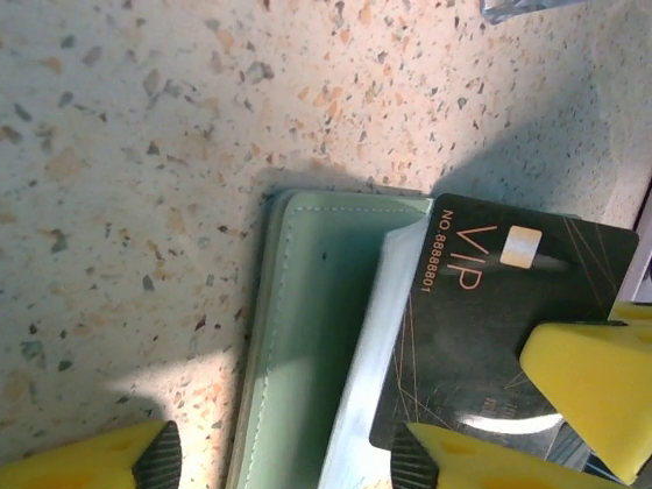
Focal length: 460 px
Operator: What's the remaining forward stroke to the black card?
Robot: 50mm.
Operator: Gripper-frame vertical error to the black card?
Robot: Up 16mm.
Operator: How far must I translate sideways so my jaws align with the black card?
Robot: Right 62mm.
